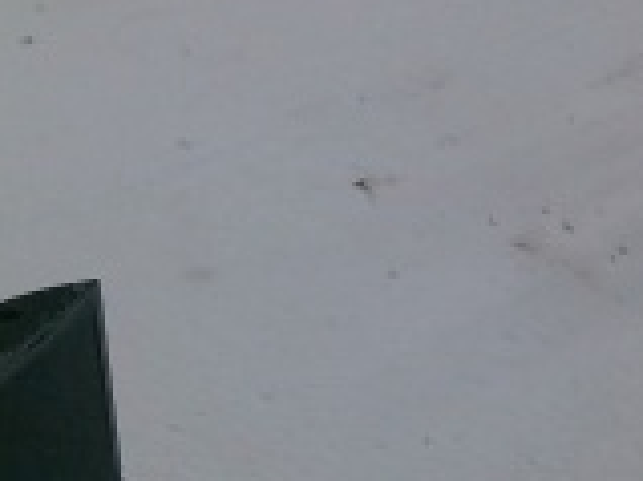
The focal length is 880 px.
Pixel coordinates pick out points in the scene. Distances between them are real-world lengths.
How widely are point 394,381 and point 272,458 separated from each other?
33mm

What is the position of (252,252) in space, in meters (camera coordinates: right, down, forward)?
(-0.017, 0.003, 0.225)

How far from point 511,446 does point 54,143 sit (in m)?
0.170

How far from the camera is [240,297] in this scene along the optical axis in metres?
0.210

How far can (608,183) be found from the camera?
258 mm

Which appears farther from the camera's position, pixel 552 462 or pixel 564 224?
pixel 564 224

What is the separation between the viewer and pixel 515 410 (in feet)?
0.586

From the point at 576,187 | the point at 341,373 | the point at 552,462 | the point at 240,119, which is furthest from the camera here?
the point at 240,119

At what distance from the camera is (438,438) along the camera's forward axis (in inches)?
6.78

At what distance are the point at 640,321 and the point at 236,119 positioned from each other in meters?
0.145

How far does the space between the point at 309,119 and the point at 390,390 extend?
0.420 feet

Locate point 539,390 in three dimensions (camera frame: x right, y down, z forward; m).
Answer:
(0.047, 0.032, 0.184)

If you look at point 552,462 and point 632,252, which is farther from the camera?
point 632,252

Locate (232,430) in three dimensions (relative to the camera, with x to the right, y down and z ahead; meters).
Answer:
(-0.017, 0.038, 0.174)

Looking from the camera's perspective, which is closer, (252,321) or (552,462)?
(552,462)

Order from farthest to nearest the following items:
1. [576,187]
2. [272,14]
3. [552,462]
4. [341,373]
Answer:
1. [272,14]
2. [576,187]
3. [341,373]
4. [552,462]

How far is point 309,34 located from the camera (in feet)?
1.146

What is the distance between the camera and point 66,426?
0.089 metres

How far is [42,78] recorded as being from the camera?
0.310 metres

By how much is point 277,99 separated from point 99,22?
9.7cm

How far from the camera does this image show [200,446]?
0.559 ft

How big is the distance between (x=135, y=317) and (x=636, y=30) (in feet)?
0.857

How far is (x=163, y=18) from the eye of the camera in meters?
0.361
